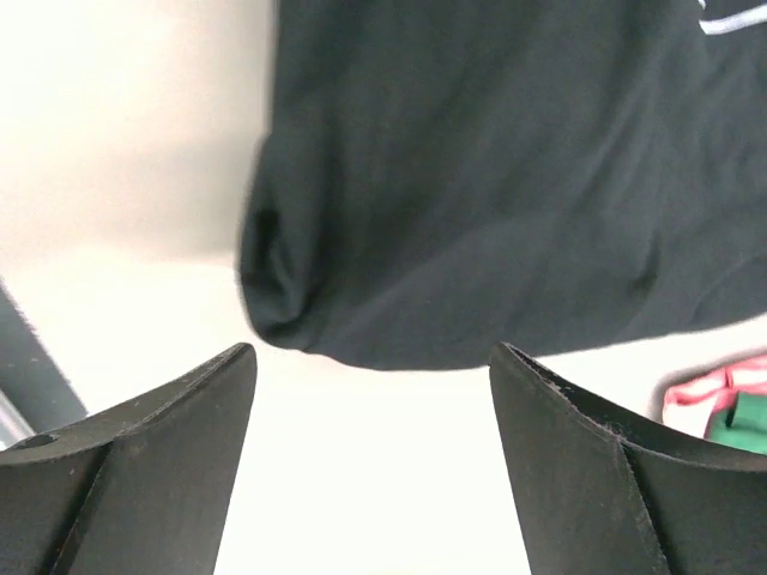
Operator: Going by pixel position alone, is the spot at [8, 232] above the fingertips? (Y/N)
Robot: Y.
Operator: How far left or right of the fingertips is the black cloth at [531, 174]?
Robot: 0.063 meters to the right to line up with the black cloth at [531, 174].
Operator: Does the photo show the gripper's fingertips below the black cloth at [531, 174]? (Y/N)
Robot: Y.
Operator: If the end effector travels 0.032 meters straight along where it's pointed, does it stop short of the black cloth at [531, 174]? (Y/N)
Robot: Y
